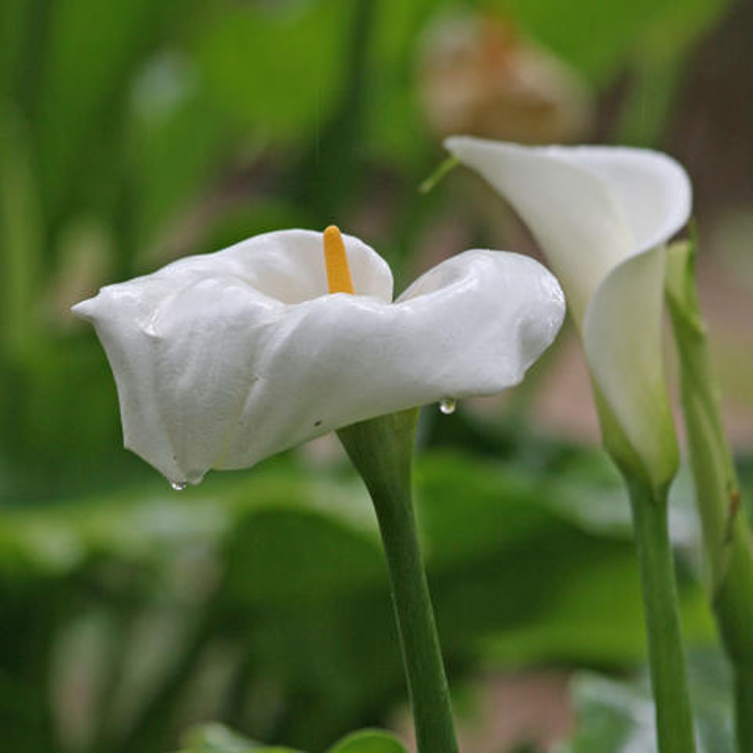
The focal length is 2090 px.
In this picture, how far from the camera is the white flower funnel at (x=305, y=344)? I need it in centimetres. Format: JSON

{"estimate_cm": 54.4}

